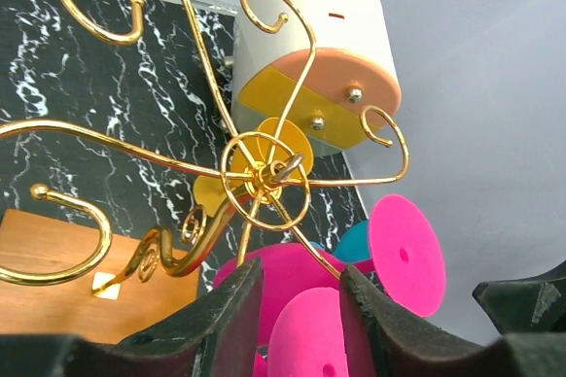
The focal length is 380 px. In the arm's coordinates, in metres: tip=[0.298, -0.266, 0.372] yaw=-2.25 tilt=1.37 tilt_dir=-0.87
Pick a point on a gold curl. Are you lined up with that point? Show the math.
Gold curl: pixel (40, 190)
Going straight down, the gripper lands at: (69, 342)
Offset right in the picture ~ -0.087 m
Offset up in the picture ~ 0.015 m
Picture right, in the arm's axes = (cos(yaw), sin(yaw)) = (cos(-2.25), sin(-2.25)) = (-0.628, -0.778)
Picture up, in the arm's axes = (-sin(yaw), cos(yaw)) = (0.778, -0.628)
Move = offset right * picture right + offset up * picture up = -0.087 * (-0.628, -0.778) + 0.015 * (0.778, -0.628) = (0.066, 0.058) m
Target = tip + move = (0.298, -0.266) + (0.066, 0.058) = (0.364, -0.208) m
Length of the move = sqrt(0.066**2 + 0.058**2) = 0.088 m
Lined up (within 0.02 m)? 0.088 >= 0.02, so no
